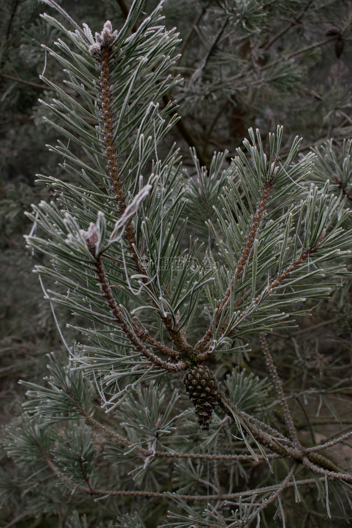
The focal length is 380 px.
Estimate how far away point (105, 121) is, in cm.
25.7
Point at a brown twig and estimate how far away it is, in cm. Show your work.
Position in the image: (113, 170)
Edge pixels: (105, 25), (179, 349)
Size in the image = √((179 - 105)² + (349 - 25)²) = 332 px
Physical size ≈ 22.3 cm
Distance from the camera = focal length · physical size / size in the image = 380 · 22.3 / 332 = 25.5 cm
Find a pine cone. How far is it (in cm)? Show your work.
Position in the image: (201, 393)
Edge pixels: (197, 366), (208, 430)
Size in the image = √((208 - 197)² + (430 - 366)²) = 65 px
Physical size ≈ 4.6 cm
Distance from the camera = focal length · physical size / size in the image = 380 · 4.6 / 65 = 26.9 cm
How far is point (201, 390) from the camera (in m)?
0.27
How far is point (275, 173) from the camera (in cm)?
28.6
